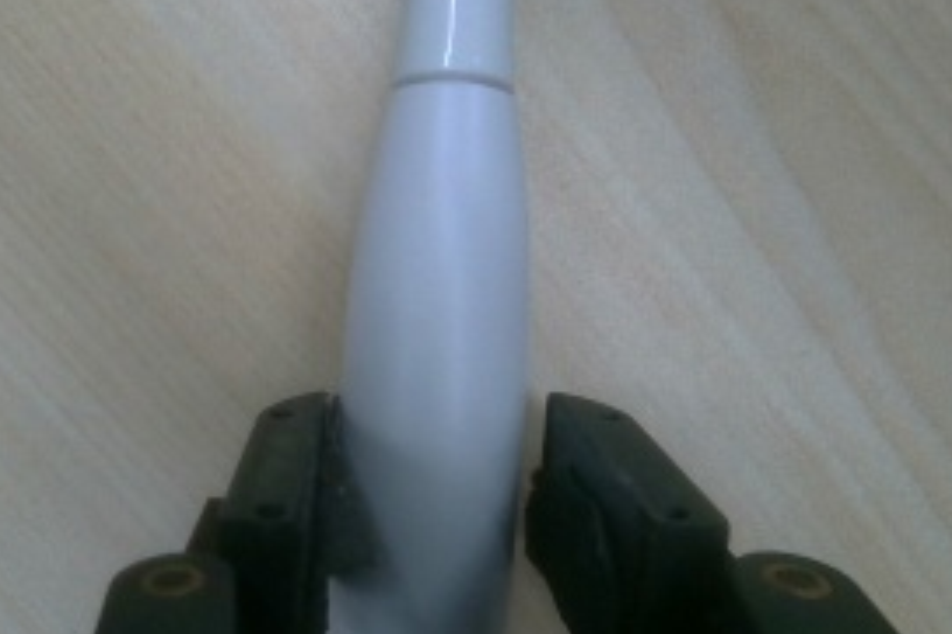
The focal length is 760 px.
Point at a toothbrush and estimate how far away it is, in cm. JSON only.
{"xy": [435, 299], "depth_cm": 8.2}
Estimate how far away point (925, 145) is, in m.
0.115
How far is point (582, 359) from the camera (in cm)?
11.9
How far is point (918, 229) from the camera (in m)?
0.116
